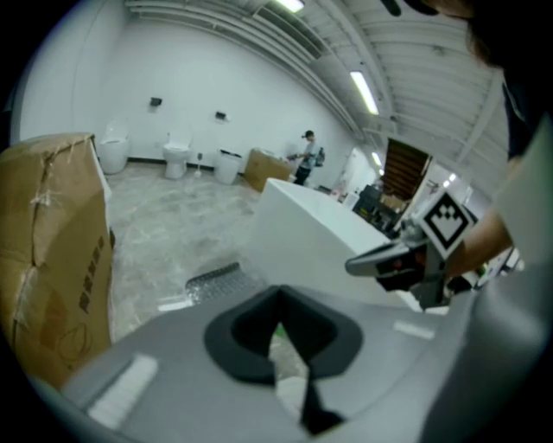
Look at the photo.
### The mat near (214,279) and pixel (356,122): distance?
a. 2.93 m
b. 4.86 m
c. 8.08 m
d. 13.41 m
b

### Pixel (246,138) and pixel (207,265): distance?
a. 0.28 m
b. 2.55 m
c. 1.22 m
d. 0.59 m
b

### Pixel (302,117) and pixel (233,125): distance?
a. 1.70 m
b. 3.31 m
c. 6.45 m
a

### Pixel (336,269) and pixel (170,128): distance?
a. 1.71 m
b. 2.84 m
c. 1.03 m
b

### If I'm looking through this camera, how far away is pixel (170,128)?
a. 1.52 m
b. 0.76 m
a

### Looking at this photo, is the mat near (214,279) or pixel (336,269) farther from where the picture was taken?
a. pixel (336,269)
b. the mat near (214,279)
b

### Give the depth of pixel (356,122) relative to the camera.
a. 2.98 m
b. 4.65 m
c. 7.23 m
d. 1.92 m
a

